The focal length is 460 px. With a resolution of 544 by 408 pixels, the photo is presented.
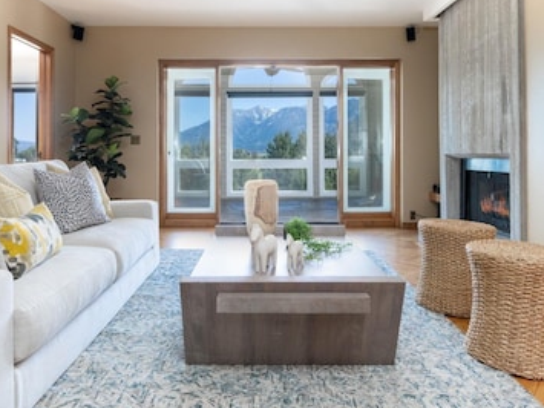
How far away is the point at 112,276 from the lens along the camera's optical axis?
250 centimetres

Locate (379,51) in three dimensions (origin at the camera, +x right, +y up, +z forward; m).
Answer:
(1.33, 1.89, 5.52)

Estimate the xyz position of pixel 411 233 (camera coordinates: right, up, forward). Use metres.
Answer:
(1.63, -0.33, 5.39)

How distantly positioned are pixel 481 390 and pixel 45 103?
4927 millimetres

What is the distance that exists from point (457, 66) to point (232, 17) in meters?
2.52

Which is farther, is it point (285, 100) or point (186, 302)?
point (285, 100)

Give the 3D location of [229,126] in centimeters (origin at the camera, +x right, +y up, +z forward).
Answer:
(-58, 107, 629)

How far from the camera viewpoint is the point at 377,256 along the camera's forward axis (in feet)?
13.8

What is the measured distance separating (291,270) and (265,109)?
523cm

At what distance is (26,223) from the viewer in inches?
83.0

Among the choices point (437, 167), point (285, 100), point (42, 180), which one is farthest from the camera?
point (285, 100)

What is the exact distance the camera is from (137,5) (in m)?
4.72

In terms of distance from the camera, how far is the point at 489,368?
6.66ft

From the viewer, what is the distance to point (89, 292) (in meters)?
2.15

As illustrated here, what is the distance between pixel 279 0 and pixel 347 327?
11.8 feet

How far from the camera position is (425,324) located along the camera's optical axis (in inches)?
100.0

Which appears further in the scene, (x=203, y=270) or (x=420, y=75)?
(x=420, y=75)

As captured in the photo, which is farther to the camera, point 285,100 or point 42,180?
point 285,100

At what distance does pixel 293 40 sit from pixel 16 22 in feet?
9.61

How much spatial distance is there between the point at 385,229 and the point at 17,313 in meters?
4.69

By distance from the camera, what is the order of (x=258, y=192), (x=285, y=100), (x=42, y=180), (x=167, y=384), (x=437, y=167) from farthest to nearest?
(x=285, y=100), (x=437, y=167), (x=258, y=192), (x=42, y=180), (x=167, y=384)

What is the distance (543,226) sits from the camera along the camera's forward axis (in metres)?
3.23

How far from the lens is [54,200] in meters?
2.99
